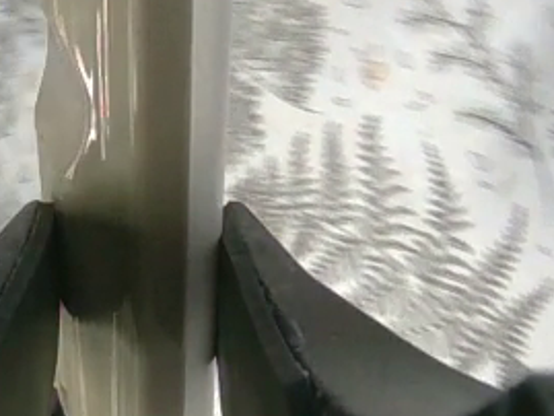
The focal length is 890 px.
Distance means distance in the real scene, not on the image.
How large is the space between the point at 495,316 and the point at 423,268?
3.3 cm

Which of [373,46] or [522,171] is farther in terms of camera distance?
[373,46]

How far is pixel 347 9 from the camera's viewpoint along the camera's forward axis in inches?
15.16

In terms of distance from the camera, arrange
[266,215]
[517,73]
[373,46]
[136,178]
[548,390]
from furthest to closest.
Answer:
1. [266,215]
2. [373,46]
3. [517,73]
4. [136,178]
5. [548,390]

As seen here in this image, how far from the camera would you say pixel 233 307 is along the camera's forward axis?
0.109 metres

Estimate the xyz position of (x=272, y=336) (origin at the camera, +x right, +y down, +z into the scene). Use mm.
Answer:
(-1, 13, 92)

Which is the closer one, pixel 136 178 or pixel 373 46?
pixel 136 178

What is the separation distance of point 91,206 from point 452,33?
0.258 meters

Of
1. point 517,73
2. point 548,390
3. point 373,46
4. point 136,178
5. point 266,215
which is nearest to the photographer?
point 548,390

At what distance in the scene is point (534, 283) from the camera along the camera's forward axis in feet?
1.129

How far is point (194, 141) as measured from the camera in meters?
0.114

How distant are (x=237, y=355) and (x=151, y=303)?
31mm

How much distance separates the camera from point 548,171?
337 millimetres

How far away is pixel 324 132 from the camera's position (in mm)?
397

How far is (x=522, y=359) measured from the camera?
0.349 m

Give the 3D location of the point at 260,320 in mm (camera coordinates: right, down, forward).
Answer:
(-2, 12, 96)

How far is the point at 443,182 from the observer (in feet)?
1.193

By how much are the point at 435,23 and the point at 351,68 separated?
0.141 feet

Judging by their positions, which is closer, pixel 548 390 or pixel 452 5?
pixel 548 390

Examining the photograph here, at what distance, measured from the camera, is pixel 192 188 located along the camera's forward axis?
0.117 meters

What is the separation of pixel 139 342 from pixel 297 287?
0.031m

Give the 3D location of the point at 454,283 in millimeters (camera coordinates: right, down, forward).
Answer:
(67, 28, 364)

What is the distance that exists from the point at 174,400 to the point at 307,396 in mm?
60
